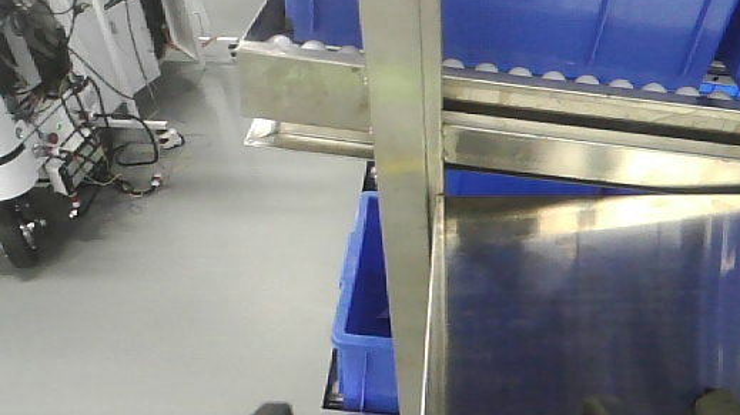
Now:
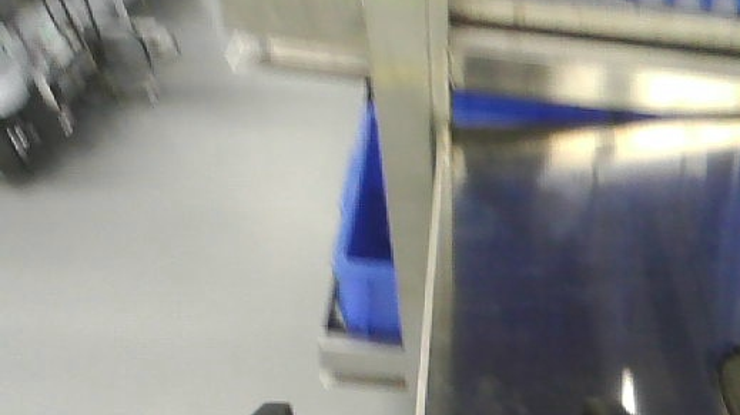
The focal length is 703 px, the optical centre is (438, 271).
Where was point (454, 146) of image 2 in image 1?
[447, 213]
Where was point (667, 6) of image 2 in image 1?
[636, 96]
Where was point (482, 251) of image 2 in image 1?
[476, 307]
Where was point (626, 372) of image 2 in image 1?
hidden
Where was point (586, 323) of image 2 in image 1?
[572, 368]
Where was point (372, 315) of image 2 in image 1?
[370, 392]
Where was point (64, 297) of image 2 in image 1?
[62, 378]
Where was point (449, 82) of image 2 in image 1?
[444, 159]
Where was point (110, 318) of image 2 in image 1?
[107, 399]
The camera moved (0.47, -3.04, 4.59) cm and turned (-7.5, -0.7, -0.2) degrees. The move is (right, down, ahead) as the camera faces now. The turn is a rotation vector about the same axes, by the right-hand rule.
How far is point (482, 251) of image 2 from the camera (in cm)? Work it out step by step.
Same point in image 1: (476, 307)
Lens distortion: small
Corrected for the turn = (476, 307) rotated by (7.5, 0.7, 0.2) degrees = (485, 215)
Shift in y = 215 − 251 = -36 px
Pixels from centre = 215 − 271 = -56 px
Depth = (focal length × move down − pixels from centre × move ahead) / shift = (703 × (-3.04) − (-56) × 4.59) / (-36) = (-2137.12 − (-257.04)) / (-36) = -1880.08 / (-36) = 52.2 cm
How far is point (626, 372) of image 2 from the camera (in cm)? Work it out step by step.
Same point in image 1: hidden, so can't triangulate
Estimated depth ≈ 43.7 cm
